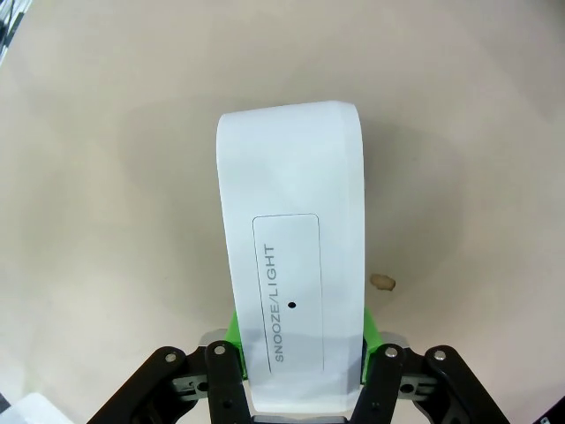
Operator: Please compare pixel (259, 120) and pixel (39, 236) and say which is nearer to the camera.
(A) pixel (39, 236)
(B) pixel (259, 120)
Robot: B
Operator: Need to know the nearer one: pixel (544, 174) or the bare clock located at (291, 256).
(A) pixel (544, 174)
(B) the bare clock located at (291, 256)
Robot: B
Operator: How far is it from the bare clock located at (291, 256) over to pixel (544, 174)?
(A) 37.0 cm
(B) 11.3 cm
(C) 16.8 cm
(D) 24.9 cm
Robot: C
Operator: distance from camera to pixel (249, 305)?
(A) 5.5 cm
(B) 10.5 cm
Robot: B
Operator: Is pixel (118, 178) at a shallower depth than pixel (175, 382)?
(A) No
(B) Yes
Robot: A
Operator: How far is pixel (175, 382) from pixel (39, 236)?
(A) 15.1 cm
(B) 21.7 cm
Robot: B
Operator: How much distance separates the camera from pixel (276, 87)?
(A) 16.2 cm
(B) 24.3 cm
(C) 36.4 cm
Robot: A
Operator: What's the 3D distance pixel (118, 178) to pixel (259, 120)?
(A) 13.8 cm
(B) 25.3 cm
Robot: A
